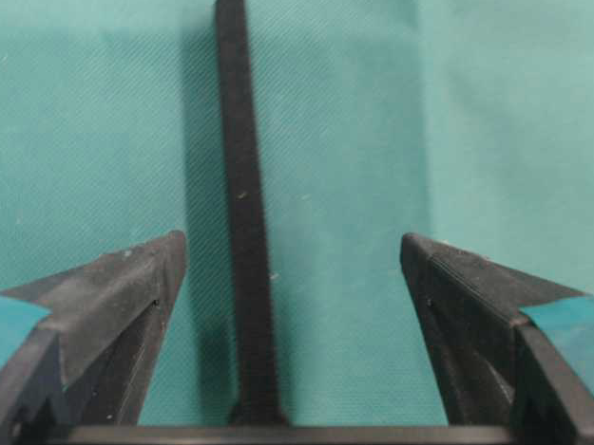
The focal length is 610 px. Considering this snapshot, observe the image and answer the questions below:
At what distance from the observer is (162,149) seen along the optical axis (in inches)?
7.53

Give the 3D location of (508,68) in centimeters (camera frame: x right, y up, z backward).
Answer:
(7.3, 5.3, -21.0)

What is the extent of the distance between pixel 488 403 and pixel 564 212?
0.107 metres

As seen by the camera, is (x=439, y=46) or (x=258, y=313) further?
(x=439, y=46)

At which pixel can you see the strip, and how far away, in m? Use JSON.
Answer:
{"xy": [246, 214], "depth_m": 0.179}

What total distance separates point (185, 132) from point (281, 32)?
0.048 meters

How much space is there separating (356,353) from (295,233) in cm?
4.1

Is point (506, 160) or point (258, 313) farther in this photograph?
point (506, 160)

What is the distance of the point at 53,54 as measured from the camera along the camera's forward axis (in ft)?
0.632

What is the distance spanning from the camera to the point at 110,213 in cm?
18.6

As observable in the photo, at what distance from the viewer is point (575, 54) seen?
214 mm

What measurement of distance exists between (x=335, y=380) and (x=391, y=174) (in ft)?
0.223

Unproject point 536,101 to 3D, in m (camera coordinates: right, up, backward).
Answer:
(0.082, 0.041, -0.209)

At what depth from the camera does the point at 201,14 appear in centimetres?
20.1

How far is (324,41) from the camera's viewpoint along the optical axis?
205 millimetres

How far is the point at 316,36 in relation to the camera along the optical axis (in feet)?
0.674

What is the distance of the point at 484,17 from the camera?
21.4 cm

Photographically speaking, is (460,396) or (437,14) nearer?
(460,396)
